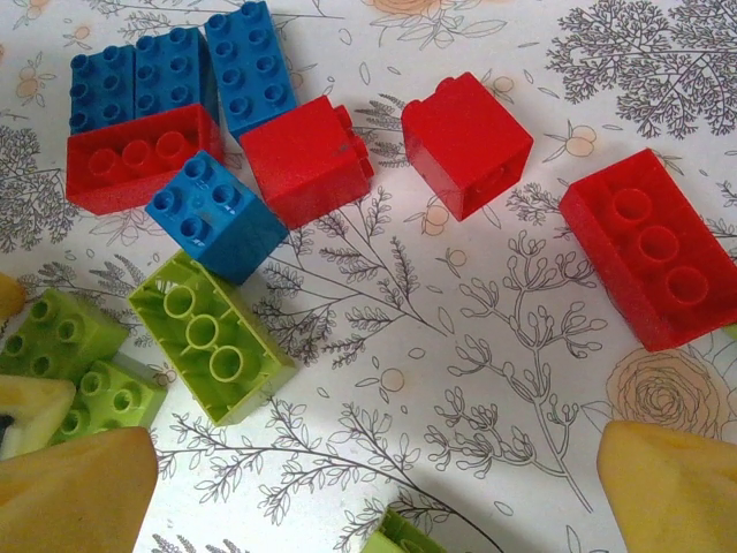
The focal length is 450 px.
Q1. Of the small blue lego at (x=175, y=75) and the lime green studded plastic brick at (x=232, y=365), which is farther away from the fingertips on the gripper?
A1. The small blue lego

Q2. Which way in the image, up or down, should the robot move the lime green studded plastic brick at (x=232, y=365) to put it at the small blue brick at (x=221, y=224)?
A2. Up

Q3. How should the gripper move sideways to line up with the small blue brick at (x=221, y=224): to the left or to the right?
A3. Left

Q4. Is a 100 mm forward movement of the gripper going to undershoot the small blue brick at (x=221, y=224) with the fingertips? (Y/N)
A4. N

